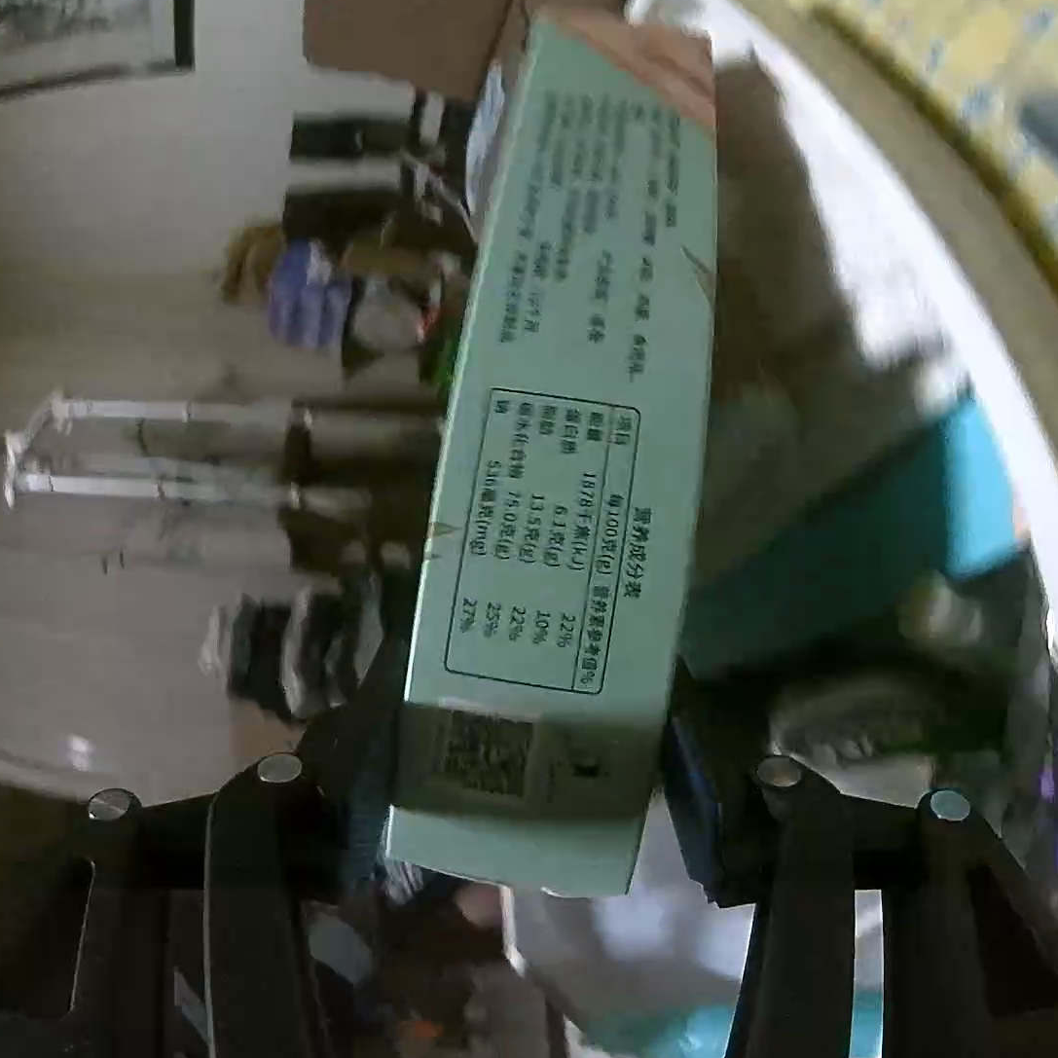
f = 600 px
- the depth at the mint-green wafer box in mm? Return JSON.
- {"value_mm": 102}
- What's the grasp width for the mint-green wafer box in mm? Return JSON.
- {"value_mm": 46}
